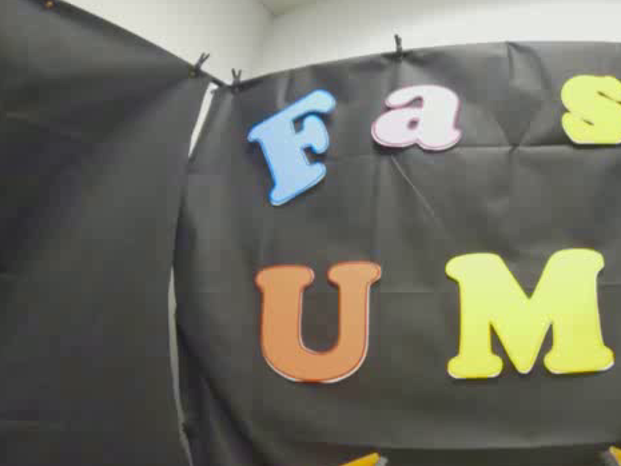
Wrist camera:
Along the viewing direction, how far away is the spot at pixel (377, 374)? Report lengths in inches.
34.2 in
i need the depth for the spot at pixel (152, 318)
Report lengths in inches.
43.0 in
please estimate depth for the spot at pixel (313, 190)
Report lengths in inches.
46.4 in
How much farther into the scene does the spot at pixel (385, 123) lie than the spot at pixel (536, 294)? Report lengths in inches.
14.5 in
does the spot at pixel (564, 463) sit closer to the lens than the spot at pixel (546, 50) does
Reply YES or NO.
YES
